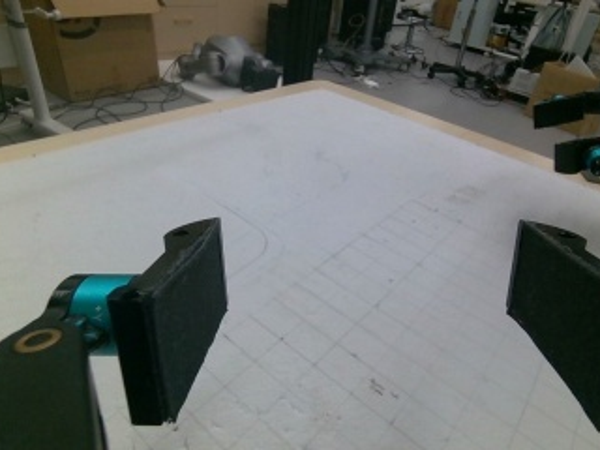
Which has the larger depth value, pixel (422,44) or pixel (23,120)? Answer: pixel (422,44)
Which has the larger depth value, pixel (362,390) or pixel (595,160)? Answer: pixel (595,160)
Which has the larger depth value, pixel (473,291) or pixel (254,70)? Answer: pixel (254,70)
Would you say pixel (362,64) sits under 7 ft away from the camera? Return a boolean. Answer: False
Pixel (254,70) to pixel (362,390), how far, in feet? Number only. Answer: 7.9
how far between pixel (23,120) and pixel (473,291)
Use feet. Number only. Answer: 7.0
